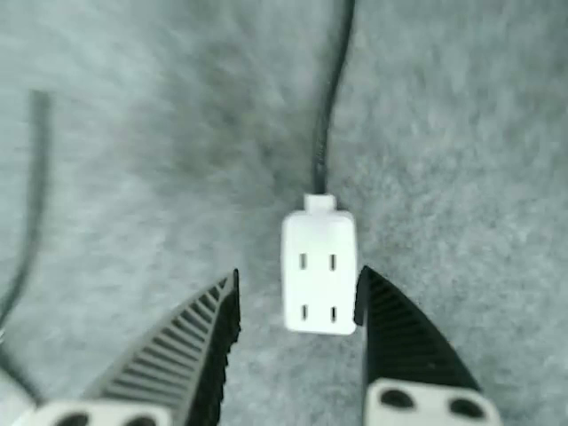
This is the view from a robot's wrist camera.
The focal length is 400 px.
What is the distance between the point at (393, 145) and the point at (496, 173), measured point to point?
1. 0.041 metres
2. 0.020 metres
1.
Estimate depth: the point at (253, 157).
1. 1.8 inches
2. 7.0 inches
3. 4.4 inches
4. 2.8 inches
2.
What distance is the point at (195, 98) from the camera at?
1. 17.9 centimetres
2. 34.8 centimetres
1.
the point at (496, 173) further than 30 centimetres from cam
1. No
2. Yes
1.
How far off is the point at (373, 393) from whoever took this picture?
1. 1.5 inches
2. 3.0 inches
2.
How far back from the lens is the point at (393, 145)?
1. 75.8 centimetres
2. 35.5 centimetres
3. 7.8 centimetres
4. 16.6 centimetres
4.
